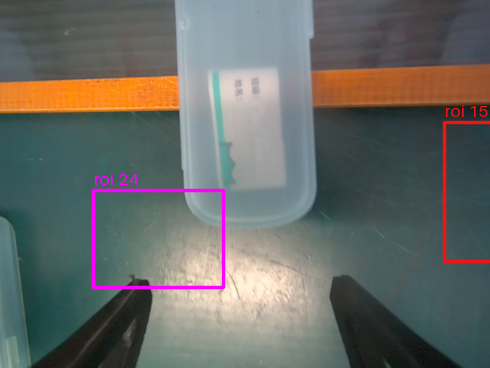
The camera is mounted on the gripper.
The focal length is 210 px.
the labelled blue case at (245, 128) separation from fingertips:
8.2 centimetres.
